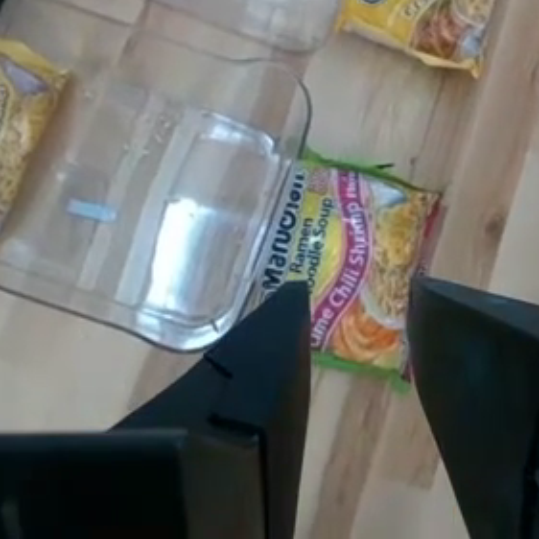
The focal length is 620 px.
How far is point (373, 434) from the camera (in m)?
0.42
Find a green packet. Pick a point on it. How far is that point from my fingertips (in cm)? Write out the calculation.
Where the fingertips would meet: pixel (358, 310), depth ≈ 11.0 cm
Green packet: pixel (357, 215), depth ≈ 41.0 cm
Ahead = object depth - fingertip depth = 41.0 - 11.0 = 30.0 cm
Right of the fingertips ≈ 2.7 cm
Down from the fingertips ≈ -1.0 cm
Straight-line distance = √(ahead² + right² + down²) = √(30.0² + 2.7² + (-1.0)²) = 30.1 cm
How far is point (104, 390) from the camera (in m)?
0.41
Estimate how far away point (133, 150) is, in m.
0.44
